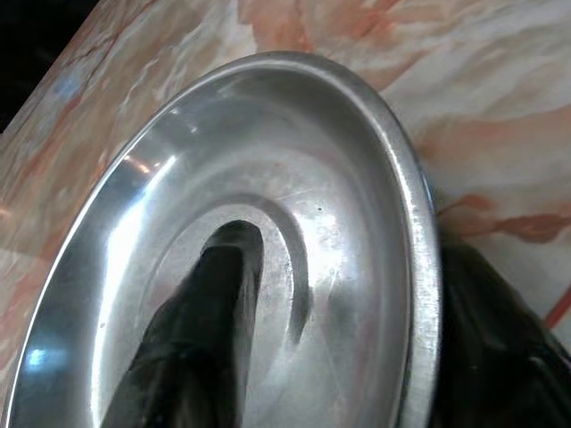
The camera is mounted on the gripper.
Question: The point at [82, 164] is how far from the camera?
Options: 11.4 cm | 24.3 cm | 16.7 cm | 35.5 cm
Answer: 35.5 cm

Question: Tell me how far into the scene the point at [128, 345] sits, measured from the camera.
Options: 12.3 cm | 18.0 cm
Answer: 18.0 cm

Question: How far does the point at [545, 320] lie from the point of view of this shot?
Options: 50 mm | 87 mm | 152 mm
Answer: 87 mm

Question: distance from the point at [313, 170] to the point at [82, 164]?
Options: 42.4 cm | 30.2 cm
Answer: 30.2 cm

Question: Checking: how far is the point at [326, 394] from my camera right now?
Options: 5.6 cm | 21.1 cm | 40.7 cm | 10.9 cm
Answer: 10.9 cm

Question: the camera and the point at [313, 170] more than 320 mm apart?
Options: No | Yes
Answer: No

